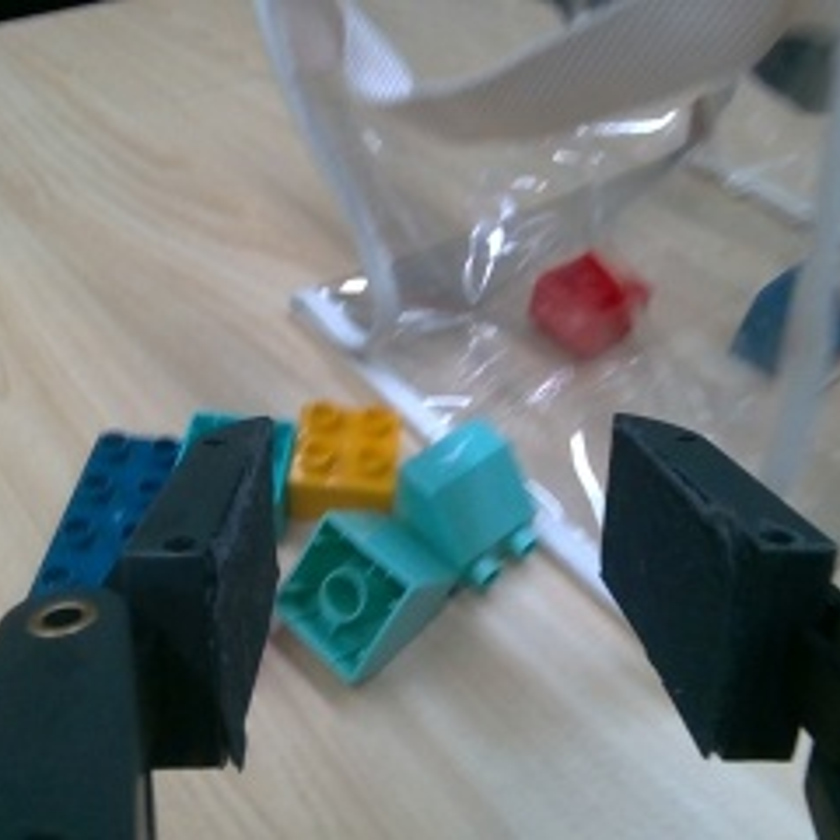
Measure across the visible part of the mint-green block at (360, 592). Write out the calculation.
Physical size ≈ 3.7 cm
Edges: (309, 544), (411, 640)
Size in pixels = √((411 − 309)² + (640 − 544)²) = 140 px
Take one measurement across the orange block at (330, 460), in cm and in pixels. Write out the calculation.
Physical size ≈ 3.1 cm
Edges: (292, 460), (397, 460)
Size in pixels = 397 − 292 = 105 px
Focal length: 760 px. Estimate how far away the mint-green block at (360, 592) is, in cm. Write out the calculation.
Distance from the camera = focal length × physical size ÷ size in pixels = 760 × 3.7 ÷ 140 = 20.1 cm
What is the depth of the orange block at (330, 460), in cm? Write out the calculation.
Distance from the camera = focal length × physical size ÷ size in pixels = 760 × 3.1 ÷ 105 = 22.4 cm
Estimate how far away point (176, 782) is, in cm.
18.2
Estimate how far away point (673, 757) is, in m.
0.19
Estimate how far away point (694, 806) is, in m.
0.18
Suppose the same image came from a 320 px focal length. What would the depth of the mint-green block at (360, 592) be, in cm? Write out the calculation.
Distance from the camera = focal length × physical size ÷ size in pixels = 320 × 3.7 ÷ 140 = 8.5 cm
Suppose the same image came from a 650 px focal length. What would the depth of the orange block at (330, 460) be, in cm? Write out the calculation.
Distance from the camera = focal length × physical size ÷ size in pixels = 650 × 3.1 ÷ 105 = 19.2 cm
